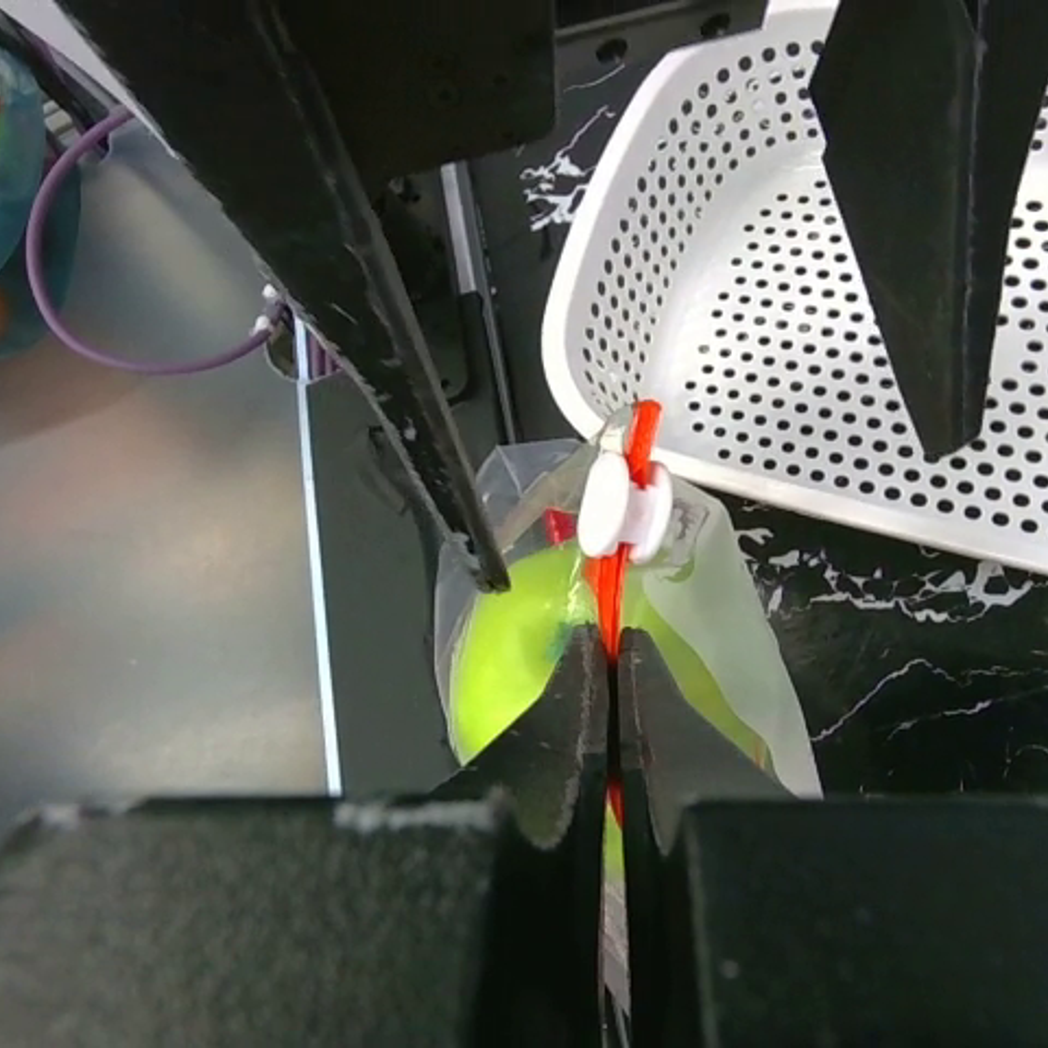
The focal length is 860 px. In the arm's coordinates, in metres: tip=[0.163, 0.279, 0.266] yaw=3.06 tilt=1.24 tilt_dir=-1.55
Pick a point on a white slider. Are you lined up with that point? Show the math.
White slider: at (621, 498)
Going straight down, the gripper lands at: (795, 768)
Offset right in the picture ≈ 0.012 m (as if seen from straight overhead; perspective puts the point's pixel left of the landing spot)
Offset up in the picture ≈ 0.014 m
Picture right, in the arm's axes = (cos(yaw), sin(yaw)) = (cos(3.06), sin(3.06)) = (-0.997, 0.082)
Picture up, in the arm's axes = (-sin(yaw), cos(yaw)) = (-0.082, -0.997)
Move = offset right × picture right + offset up × picture up = 0.012 × (-0.997, 0.082) + 0.014 × (-0.082, -0.997) = (-0.013, -0.013) m
New position = tip + move = (0.163, 0.279) + (-0.013, -0.013) = (0.150, 0.266) m
Length of the move = √((-0.013)² + (-0.013)²) = 0.018 m
Lined up (within 0.02 m)? 0.018 < 0.02, so yes
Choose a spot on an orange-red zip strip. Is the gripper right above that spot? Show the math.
Orange-red zip strip: at (612, 597)
Going straight down, the gripper lands at: (795, 768)
Offset right in the picture ≈ 0.006 m (as if seen from straight overhead; perspective puts the point's pixel left of the landing spot)
Offset up in the picture ≈ 0.002 m
Picture right, in the arm's axes = (cos(yaw), sin(yaw)) = (cos(3.06), sin(3.06)) = (-0.997, 0.082)
Picture up, in the arm's axes = (-sin(yaw), cos(yaw)) = (-0.082, -0.997)
Move = offset right × picture right + offset up × picture up = 0.006 × (-0.997, 0.082) + 0.002 × (-0.082, -0.997) = (-0.006, -0.002) m
New position = tip + move = (0.163, 0.279) + (-0.006, -0.002) = (0.157, 0.277) m
Length of the move = √((-0.006)² + (-0.002)²) = 0.006 m
Lined up (within 0.02 m)? 0.006 < 0.02, so yes
